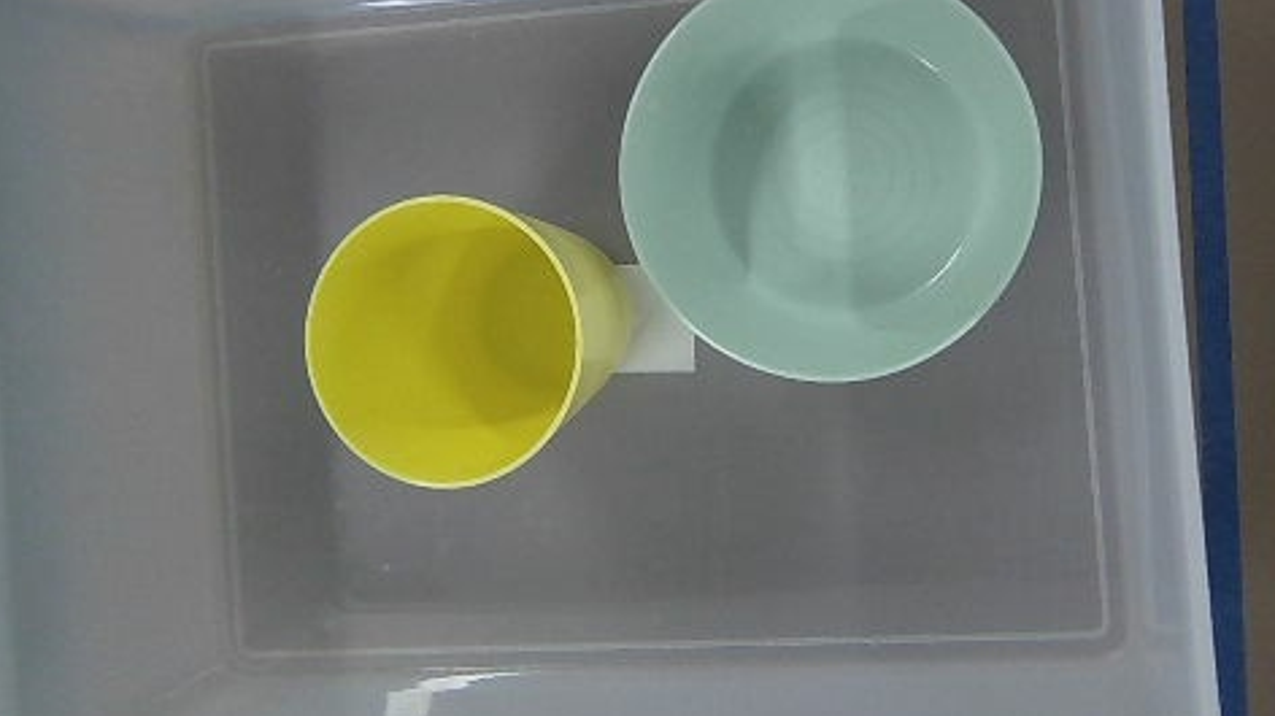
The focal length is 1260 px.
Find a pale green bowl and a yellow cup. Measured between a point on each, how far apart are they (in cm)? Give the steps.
Pale green bowl: pixel (833, 139), depth ~ 39.6 cm
Yellow cup: pixel (465, 325), depth ~ 39.8 cm
Difference in the image plane ~ 13.0 cm
Depth difference = 39.8 - 39.6 = 0.2 cm
Distance = sqrt(difference in the image plane**2 + depth difference**2) = sqrt(13.0**2 + 0.2**2) = 13.0 cm
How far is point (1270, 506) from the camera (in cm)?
37.8
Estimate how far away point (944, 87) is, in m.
0.387
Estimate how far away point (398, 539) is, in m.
0.417
